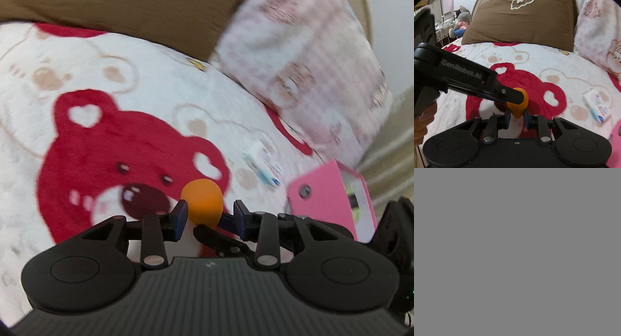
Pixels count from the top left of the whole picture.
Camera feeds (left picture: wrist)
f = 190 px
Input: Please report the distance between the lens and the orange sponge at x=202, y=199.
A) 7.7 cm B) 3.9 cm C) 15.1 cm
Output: C)
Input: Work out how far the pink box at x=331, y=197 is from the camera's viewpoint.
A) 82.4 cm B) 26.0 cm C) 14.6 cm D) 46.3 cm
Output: B)
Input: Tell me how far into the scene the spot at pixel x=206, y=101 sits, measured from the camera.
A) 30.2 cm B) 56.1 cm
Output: A)
